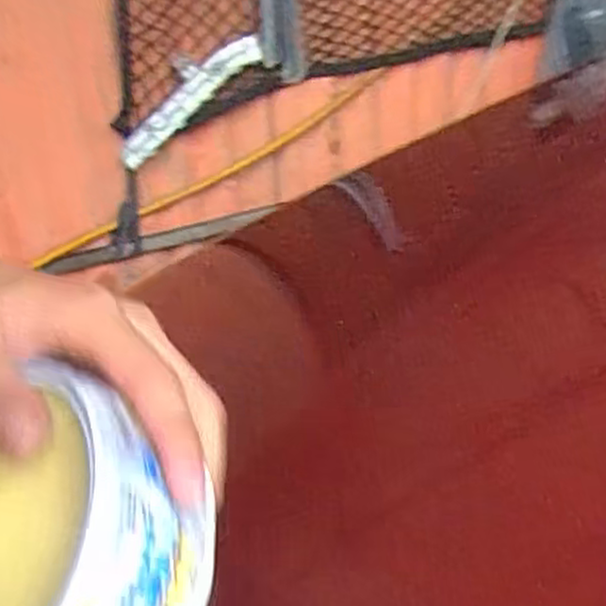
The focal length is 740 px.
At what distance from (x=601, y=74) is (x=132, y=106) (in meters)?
0.634

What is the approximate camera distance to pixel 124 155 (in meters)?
1.119

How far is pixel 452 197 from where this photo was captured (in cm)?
92.2

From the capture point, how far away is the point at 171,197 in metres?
1.178

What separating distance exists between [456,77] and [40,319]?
120.0 centimetres

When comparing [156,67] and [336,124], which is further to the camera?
[336,124]

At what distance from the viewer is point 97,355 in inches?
10.54

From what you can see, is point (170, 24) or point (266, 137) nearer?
point (170, 24)

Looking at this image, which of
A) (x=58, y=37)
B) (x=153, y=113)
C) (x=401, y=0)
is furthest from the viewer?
(x=401, y=0)

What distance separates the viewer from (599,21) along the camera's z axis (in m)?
1.363

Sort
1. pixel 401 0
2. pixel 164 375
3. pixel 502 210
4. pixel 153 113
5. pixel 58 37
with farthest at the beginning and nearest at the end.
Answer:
1. pixel 401 0
2. pixel 153 113
3. pixel 58 37
4. pixel 502 210
5. pixel 164 375

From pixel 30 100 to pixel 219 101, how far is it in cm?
27.0

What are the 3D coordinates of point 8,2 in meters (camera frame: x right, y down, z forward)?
(-0.375, -0.384, 0.959)

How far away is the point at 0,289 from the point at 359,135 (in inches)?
42.28

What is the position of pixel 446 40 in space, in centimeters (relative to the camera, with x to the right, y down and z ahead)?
(25.1, -45.9, 130.7)

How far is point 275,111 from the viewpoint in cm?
120.1

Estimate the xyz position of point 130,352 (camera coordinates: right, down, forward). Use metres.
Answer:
(-0.062, 0.018, 0.267)

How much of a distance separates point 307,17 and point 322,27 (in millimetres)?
34

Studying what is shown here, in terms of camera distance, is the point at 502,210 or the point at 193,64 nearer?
the point at 502,210

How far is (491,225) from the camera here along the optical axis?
3.051 feet

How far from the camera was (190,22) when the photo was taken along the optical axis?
1.065 m

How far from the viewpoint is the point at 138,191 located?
3.741ft

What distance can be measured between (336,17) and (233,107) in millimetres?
222
